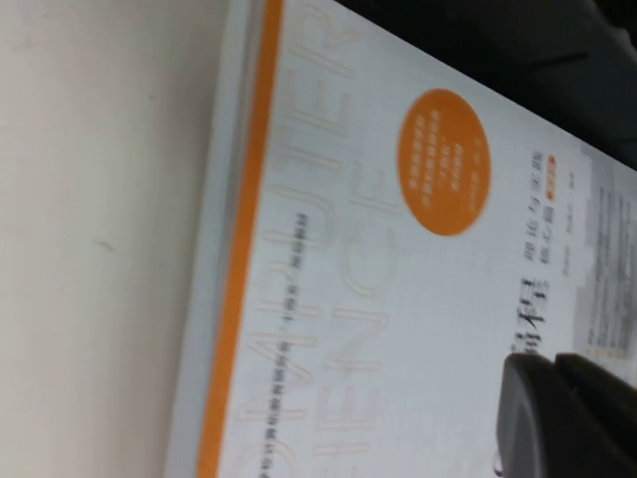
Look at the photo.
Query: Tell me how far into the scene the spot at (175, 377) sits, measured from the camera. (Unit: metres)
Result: ~0.218 metres
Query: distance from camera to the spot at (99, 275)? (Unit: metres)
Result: ~0.202 metres
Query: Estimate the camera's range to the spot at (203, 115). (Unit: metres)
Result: ~0.230 metres
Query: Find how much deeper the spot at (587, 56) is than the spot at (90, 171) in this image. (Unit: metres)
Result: ~0.033 metres
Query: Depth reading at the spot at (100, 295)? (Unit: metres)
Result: ~0.202 metres
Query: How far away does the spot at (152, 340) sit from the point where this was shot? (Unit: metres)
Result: ~0.214 metres
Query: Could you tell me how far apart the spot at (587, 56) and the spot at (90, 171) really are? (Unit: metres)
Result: ~0.190 metres
